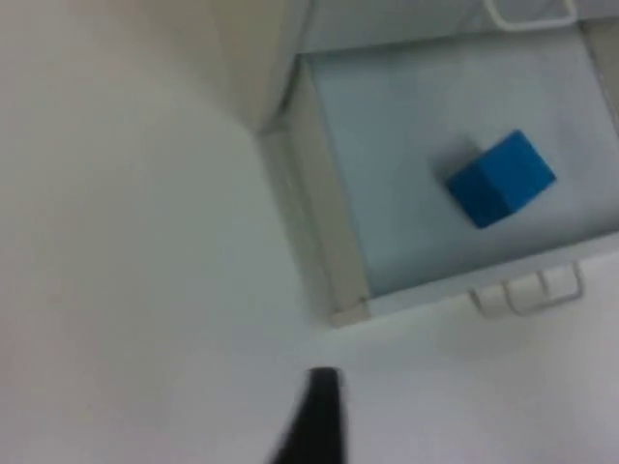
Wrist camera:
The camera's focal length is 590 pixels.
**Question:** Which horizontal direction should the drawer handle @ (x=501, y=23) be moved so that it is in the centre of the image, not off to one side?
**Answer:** Left.

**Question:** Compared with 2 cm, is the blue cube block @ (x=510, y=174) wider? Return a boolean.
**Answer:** True

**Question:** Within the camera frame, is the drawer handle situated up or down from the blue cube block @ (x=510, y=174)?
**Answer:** Up.

